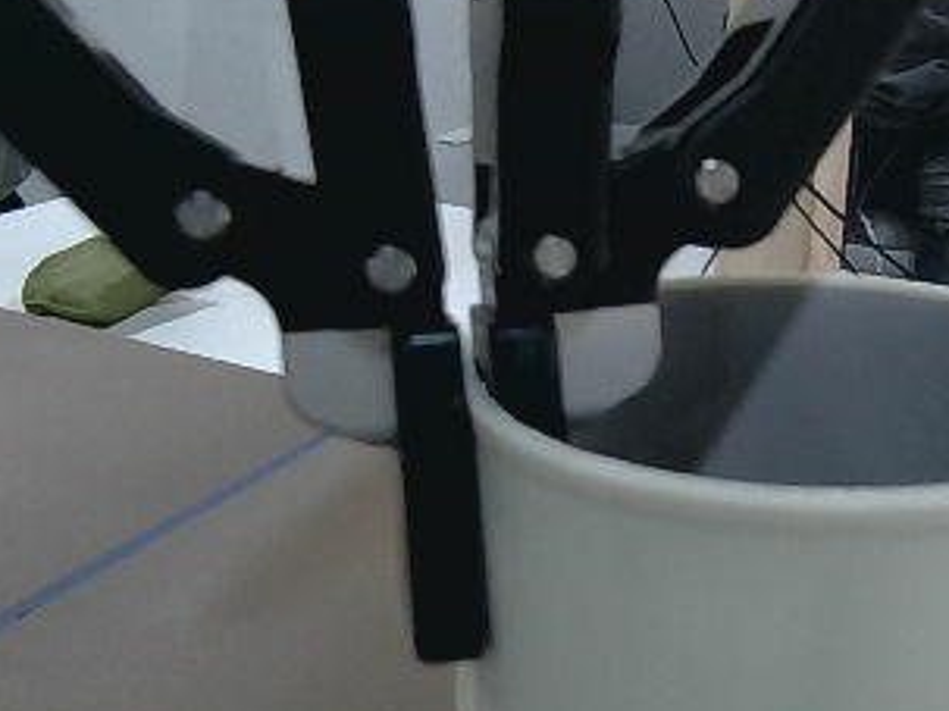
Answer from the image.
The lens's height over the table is 0.32 meters.
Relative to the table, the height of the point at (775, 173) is 0.28 meters.
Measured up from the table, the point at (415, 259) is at 0.27 meters.
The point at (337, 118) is 0.29 meters above the table.
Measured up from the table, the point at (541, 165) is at 0.28 meters.
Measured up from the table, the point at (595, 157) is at 0.28 meters.
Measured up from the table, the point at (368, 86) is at 0.29 meters.
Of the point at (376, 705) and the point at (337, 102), the point at (376, 705) is lower.
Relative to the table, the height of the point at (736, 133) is 0.29 meters.
